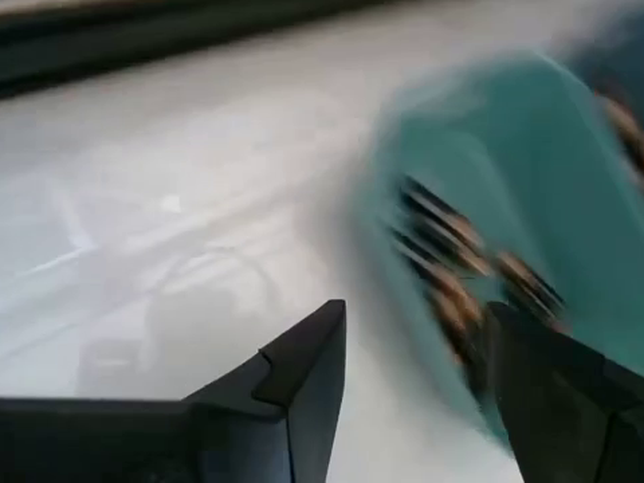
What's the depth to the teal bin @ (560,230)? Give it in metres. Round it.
0.20
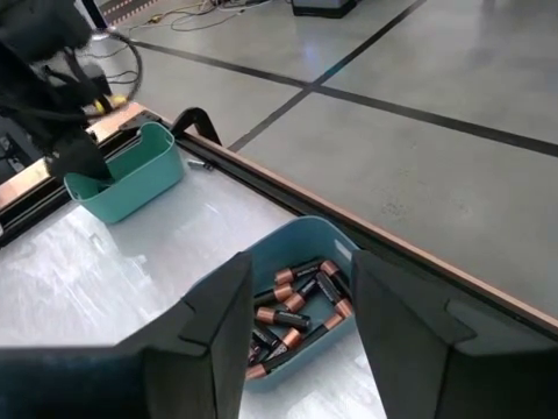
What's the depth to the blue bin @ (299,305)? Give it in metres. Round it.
0.35
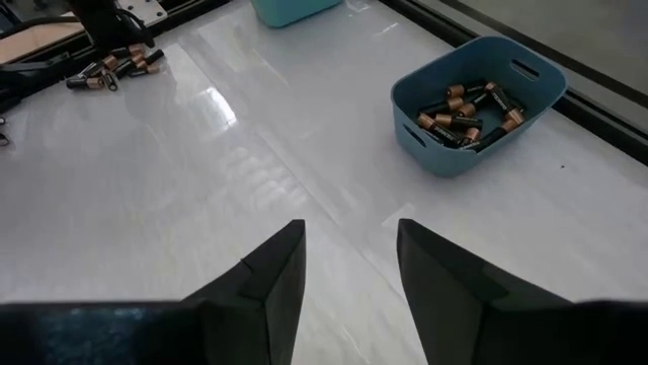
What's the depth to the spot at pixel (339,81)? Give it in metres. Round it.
0.42
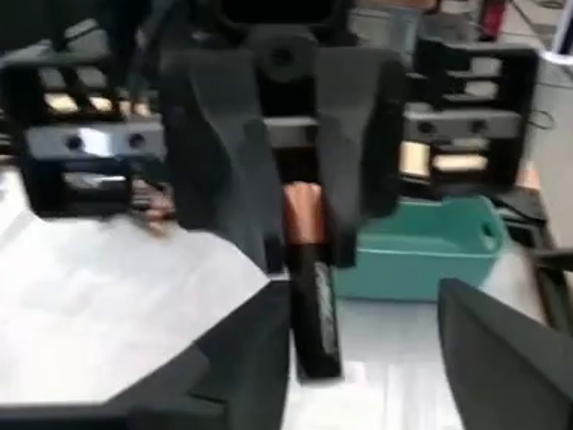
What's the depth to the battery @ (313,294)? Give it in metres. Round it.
0.10
